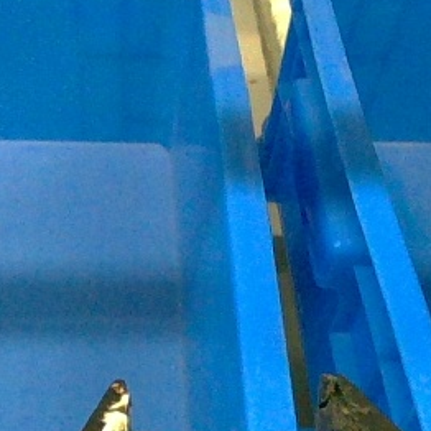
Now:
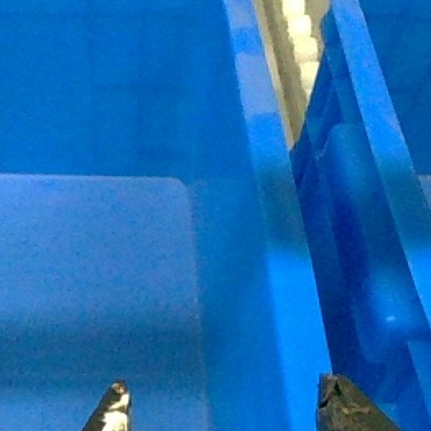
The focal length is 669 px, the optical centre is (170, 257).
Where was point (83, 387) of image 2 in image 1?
[68, 332]
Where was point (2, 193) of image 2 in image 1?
out of view
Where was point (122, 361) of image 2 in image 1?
[103, 307]
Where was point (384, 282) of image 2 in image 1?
[331, 212]
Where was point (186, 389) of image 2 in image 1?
[164, 335]
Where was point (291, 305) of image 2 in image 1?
[244, 227]
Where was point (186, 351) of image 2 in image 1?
[165, 301]
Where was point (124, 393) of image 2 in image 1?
on the gripper
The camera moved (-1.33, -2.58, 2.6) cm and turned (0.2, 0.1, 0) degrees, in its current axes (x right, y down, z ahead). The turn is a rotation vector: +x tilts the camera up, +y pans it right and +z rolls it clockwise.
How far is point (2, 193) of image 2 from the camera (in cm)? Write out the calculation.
Match in image 1: out of view, so can't triangulate
Depth: about 44.7 cm
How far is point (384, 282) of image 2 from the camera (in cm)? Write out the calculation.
Match in image 1: (331, 212)
Lens distortion: small
Without the rotation = (331, 212) rotated by (-0.2, -0.1, 0) degrees = (330, 214)
Disparity in y = 214 - 282 = -68 px
Pixels from centre = 214 - 257 = -43 px
Depth = (focal length * move down - pixels from centre * move ahead) / disparity = (669 * (-2.58) - (-43) * 2.6) / (-68) = (-1726.02 - (-111.8)) / (-68) = -1614.22 / (-68) = 23.7 cm
